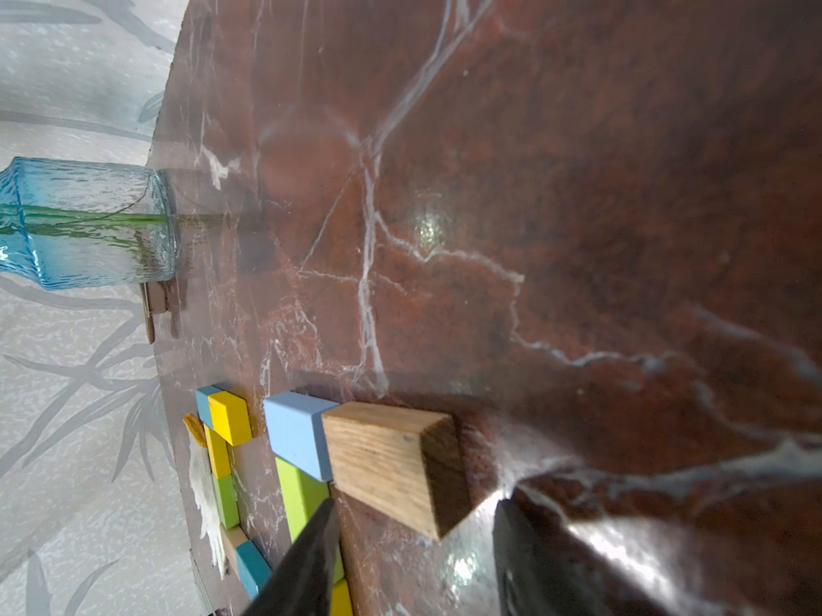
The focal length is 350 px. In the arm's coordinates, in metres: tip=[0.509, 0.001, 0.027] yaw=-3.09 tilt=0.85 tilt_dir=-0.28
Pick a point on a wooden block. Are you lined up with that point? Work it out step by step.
Wooden block: at (392, 464)
Where the gripper would land if it went straight down: (433, 501)
Offset right in the picture ~ -0.015 m
Offset up in the picture ~ 0.004 m
Picture right, in the arm's axes = (cos(yaw), sin(yaw)) = (cos(-3.09), sin(-3.09)) = (-0.999, -0.052)
Picture up, in the arm's axes = (-sin(yaw), cos(yaw)) = (0.052, -0.999)
Move = offset right * picture right + offset up * picture up = -0.015 * (-0.999, -0.052) + 0.004 * (0.052, -0.999) = (0.015, -0.003) m
New position = tip + move = (0.509, 0.001) + (0.015, -0.003) = (0.524, -0.002) m
Length of the move = sqrt(0.015**2 + (-0.003)**2) = 0.015 m
Lined up (within 0.02 m)? 0.015 < 0.02, so yes
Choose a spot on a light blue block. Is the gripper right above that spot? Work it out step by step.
Light blue block: at (297, 434)
Where the gripper would land if it went straight down: (433, 501)
Offset right in the picture ~ -0.085 m
Offset up in the picture ~ -0.016 m (as if seen from straight overhead; perspective puts the point's pixel above the landing spot)
Picture right, in the arm's axes = (cos(yaw), sin(yaw)) = (cos(-3.09), sin(-3.09)) = (-0.999, -0.052)
Picture up, in the arm's axes = (-sin(yaw), cos(yaw)) = (0.052, -0.999)
Move = offset right * picture right + offset up * picture up = -0.085 * (-0.999, -0.052) + (-0.016) * (0.052, -0.999) = (0.084, 0.020) m
New position = tip + move = (0.509, 0.001) + (0.084, 0.020) = (0.593, 0.021) m
Length of the move = sqrt(0.084**2 + 0.020**2) = 0.086 m
Lined up (within 0.02 m)? 0.086 >= 0.02, so no
